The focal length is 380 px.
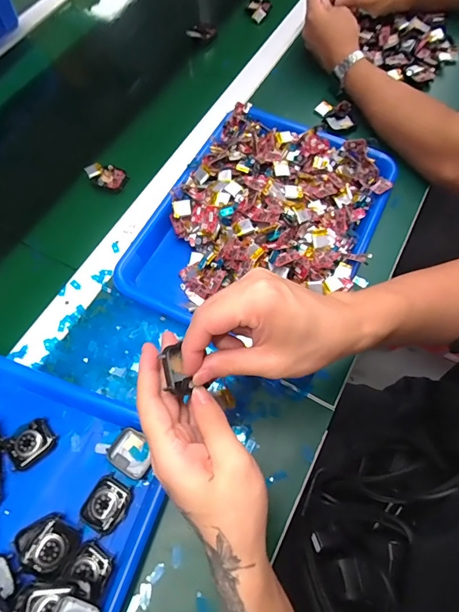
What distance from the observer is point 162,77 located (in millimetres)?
1260

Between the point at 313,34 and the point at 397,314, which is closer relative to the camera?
the point at 397,314

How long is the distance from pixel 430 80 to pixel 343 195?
29.7cm

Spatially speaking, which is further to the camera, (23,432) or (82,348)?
(82,348)

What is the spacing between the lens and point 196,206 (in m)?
0.459

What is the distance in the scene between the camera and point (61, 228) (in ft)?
1.641

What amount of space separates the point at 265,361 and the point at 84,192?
38.5 cm

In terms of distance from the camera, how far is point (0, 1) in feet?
2.055

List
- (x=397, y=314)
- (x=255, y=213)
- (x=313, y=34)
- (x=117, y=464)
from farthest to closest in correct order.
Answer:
(x=313, y=34) > (x=255, y=213) > (x=117, y=464) > (x=397, y=314)

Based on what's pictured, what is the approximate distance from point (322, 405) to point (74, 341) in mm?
280

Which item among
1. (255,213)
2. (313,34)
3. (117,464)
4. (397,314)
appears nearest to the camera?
(397,314)

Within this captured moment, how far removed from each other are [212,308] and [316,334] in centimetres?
7.1

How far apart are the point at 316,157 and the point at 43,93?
0.602 metres

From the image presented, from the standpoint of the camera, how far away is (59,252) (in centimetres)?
49.2

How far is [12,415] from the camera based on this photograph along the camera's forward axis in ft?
1.281

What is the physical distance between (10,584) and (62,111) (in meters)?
0.825

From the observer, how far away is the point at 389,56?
23.91 inches

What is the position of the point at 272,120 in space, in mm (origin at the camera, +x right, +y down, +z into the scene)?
(60, -261, 533)

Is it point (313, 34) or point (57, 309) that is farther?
point (313, 34)

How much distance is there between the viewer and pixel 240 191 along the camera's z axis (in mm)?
449

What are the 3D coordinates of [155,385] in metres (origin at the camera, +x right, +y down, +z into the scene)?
(-0.051, 0.055, 0.262)

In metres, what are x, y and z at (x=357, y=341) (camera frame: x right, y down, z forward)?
(0.092, 0.026, 0.274)

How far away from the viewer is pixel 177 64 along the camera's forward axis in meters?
1.212
